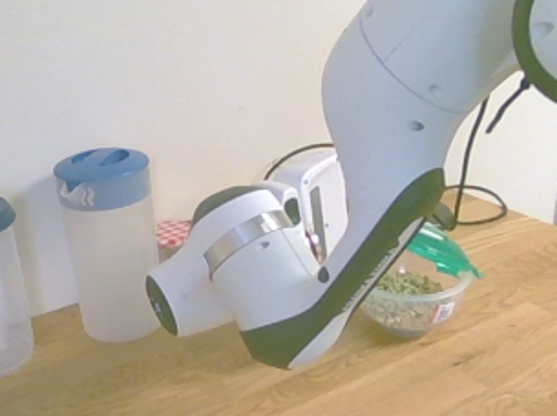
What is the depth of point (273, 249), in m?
0.654
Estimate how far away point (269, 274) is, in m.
0.645
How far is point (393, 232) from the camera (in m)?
0.543
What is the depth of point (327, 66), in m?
0.533
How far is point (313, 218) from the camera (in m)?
0.817
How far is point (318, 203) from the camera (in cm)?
81.4
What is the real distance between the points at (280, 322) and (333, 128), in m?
0.187
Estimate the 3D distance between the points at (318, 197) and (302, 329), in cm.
23.0
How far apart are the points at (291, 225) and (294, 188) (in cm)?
11.4
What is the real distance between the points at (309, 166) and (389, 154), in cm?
28.9
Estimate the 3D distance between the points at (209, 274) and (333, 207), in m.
0.212
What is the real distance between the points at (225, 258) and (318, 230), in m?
0.195
